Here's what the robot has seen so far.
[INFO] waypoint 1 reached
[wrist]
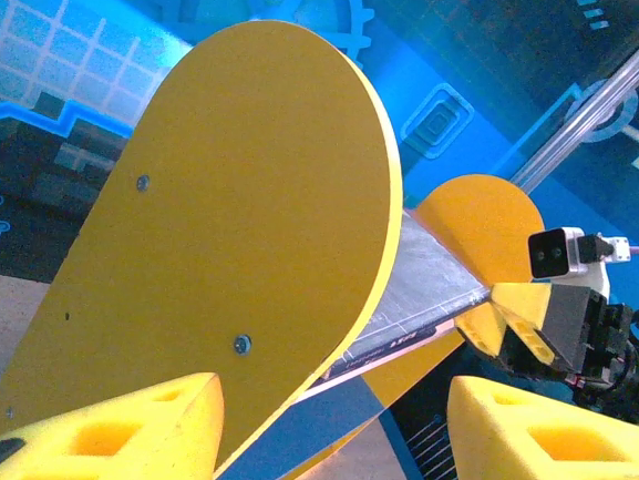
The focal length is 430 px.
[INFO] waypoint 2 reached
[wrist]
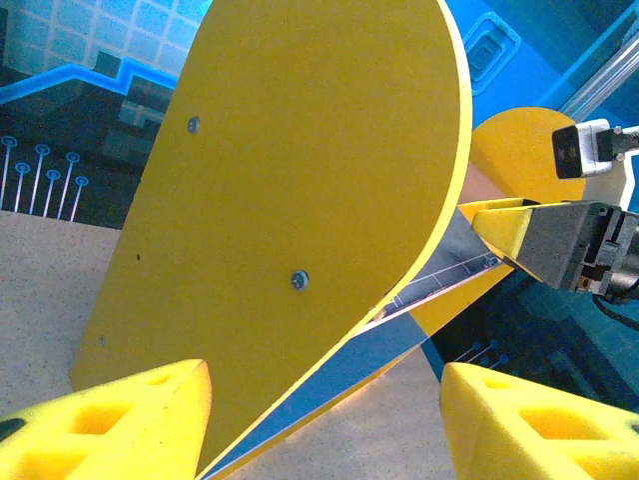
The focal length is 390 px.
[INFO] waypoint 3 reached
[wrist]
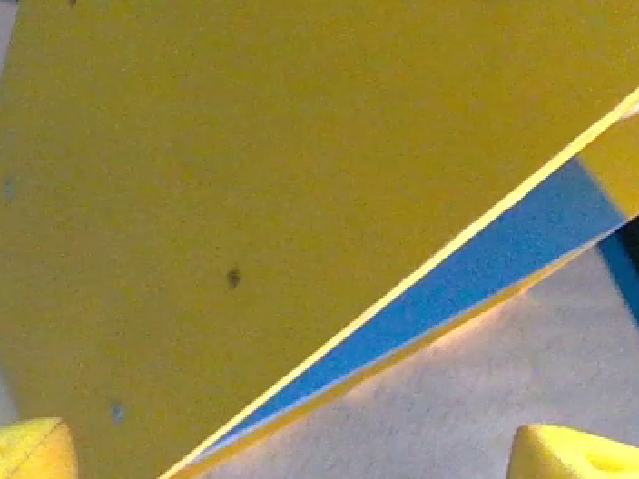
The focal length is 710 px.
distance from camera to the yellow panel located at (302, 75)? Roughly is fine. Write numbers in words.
eighteen centimetres
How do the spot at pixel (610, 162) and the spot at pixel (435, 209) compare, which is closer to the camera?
the spot at pixel (435, 209)
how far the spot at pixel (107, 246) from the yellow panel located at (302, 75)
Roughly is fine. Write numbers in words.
fourteen centimetres
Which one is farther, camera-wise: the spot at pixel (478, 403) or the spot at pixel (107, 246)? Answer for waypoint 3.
the spot at pixel (478, 403)
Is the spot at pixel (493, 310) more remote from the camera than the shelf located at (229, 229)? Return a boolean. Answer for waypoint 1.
true
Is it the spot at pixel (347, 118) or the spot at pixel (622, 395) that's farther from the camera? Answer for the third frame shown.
the spot at pixel (622, 395)
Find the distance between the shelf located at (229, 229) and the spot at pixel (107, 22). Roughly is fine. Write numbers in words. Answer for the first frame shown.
thirty-nine centimetres
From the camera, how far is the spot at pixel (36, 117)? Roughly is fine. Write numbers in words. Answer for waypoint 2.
fifty-one centimetres
